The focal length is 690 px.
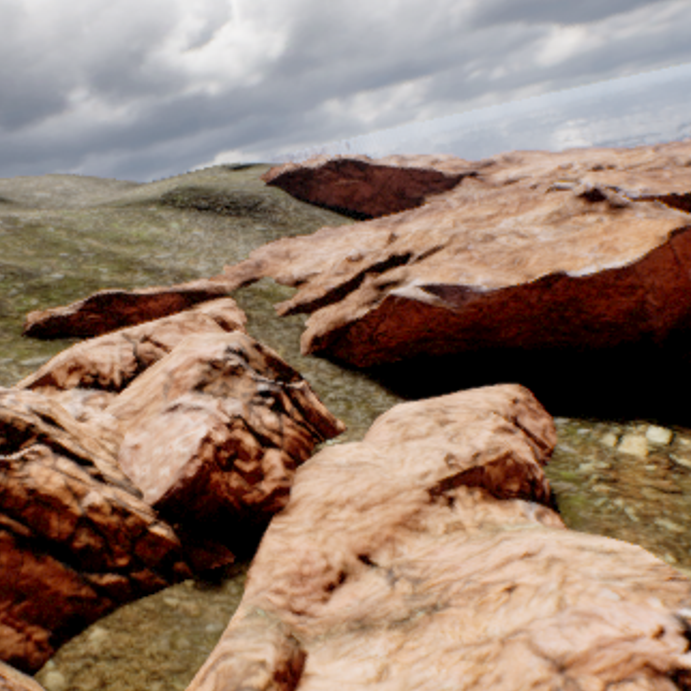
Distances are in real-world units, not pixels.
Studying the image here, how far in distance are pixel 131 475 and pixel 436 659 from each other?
17.5 metres

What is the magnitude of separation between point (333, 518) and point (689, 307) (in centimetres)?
3775

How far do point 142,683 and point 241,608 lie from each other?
502 cm

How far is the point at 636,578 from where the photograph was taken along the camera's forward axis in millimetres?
23557

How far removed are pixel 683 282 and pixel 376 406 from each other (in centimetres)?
2466

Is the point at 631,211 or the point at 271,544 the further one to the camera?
the point at 631,211

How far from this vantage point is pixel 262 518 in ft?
107

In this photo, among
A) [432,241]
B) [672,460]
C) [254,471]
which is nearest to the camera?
[254,471]

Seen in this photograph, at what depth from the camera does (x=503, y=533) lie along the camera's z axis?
2961 cm

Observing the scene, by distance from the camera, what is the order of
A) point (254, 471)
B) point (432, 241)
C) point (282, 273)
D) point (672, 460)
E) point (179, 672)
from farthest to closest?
point (282, 273) > point (432, 241) > point (672, 460) > point (254, 471) > point (179, 672)

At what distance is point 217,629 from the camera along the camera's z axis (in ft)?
86.0

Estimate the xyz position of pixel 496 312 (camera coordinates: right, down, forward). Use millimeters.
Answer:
(10122, -2096, 51540)

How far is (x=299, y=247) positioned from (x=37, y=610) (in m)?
53.1

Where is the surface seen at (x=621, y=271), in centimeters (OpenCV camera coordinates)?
(1794, -469, 5126)

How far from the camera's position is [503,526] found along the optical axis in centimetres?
3090

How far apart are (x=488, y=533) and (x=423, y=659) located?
8.27m

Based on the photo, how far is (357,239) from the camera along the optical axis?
7284cm

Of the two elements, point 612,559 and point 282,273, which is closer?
point 612,559

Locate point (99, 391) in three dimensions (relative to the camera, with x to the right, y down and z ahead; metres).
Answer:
(-15.44, 2.92, 40.93)

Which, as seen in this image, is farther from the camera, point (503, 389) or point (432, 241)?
point (432, 241)

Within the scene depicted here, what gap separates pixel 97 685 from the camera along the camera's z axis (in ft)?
75.1

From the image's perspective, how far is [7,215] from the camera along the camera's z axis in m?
74.6

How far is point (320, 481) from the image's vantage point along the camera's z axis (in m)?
33.7
